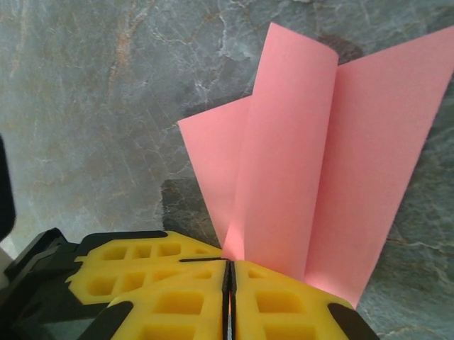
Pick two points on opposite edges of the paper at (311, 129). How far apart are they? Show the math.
True size ~ 5.6 cm
Edges: (237, 100), (411, 170)
Apparent size = sqrt((411 - 237)**2 + (170 - 100)**2) = 188 px
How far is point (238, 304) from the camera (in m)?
0.063
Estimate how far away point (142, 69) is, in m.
0.125
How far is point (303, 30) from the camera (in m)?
0.076
